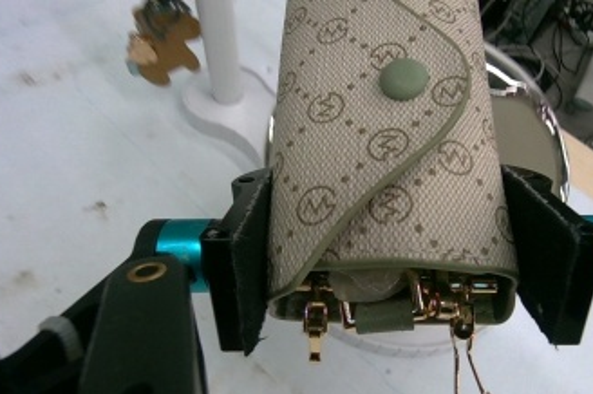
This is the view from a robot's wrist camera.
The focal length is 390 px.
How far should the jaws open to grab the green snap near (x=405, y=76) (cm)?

Approximately 1.1 centimetres

